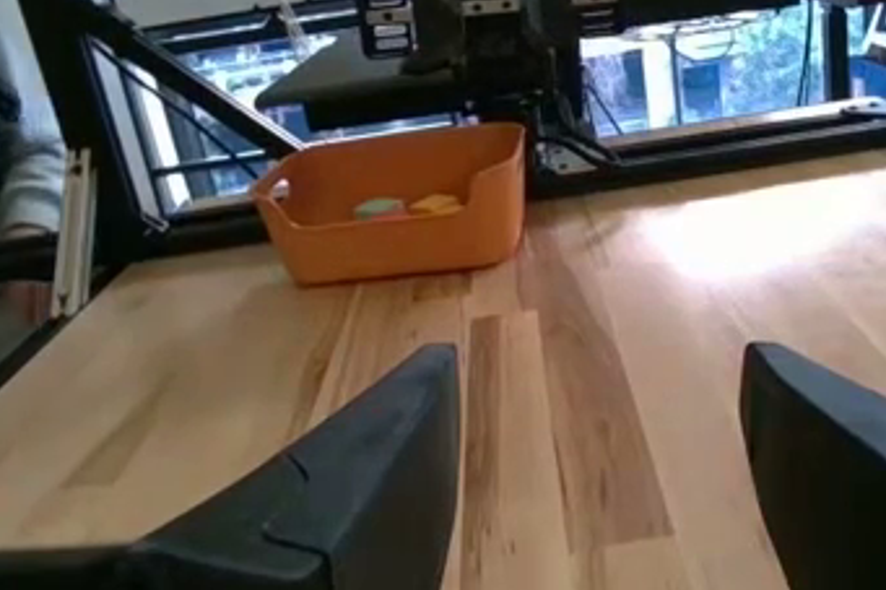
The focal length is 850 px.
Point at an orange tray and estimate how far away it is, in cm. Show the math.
Location: (393, 256)
Endpoints: (263, 218), (524, 192)
Size in the image = sqrt((524 - 263)**2 + (218 - 192)**2) = 262 px
True size ~ 19.3 cm
Depth = focal length * true size / size in the image = 850 * 19.3 / 262 = 62.6 cm
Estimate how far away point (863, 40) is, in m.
3.021
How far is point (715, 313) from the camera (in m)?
0.515
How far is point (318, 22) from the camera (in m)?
3.145
